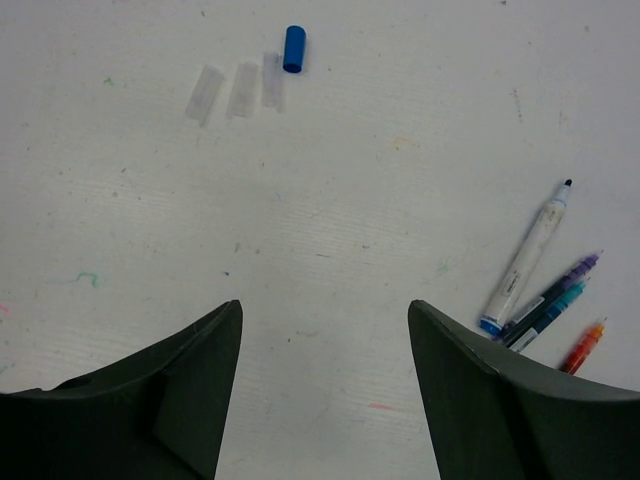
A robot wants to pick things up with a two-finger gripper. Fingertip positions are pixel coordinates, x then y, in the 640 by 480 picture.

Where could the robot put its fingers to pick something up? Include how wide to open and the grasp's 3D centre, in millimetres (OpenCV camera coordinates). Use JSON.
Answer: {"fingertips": [[271, 48], [318, 56]], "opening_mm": 37, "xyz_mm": [-26, -150, 304]}

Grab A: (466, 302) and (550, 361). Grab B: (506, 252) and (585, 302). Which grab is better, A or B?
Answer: B

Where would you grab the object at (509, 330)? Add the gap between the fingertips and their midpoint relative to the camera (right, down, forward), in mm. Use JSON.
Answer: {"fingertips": [[505, 244], [585, 306]], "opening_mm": 80, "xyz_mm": [168, 23, 302]}

